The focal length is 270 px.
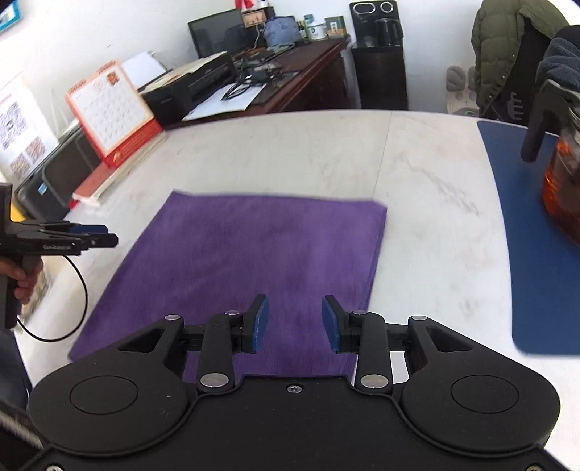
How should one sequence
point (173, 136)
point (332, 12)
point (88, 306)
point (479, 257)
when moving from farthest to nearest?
point (332, 12), point (173, 136), point (88, 306), point (479, 257)

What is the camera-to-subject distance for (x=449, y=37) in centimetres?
111.0

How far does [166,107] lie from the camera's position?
2.490ft

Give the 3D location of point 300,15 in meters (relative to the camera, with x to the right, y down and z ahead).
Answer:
(0.044, -1.507, 1.376)

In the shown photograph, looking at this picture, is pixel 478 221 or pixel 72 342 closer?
pixel 478 221

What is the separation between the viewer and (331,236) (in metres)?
0.267

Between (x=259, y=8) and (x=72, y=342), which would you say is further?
(x=259, y=8)

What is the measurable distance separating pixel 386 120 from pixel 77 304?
0.587m

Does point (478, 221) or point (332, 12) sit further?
point (332, 12)

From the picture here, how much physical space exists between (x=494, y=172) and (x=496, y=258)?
140mm

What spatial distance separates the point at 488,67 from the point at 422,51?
0.752 m

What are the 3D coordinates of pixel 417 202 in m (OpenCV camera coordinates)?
(0.136, -0.039, 0.273)

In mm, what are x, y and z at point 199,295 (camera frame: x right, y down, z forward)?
(-95, 57, 255)

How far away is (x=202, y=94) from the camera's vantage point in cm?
82.1

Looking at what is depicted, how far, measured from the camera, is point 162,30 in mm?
913

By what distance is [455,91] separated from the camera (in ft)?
4.406

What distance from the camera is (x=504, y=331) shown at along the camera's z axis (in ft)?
0.525

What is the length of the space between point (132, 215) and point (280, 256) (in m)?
0.327

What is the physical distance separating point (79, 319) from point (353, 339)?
40.1 centimetres

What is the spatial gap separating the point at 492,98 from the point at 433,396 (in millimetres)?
1212

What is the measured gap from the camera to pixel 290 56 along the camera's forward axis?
1.060m

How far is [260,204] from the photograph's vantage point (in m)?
0.332

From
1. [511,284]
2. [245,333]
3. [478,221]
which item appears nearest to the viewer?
[245,333]
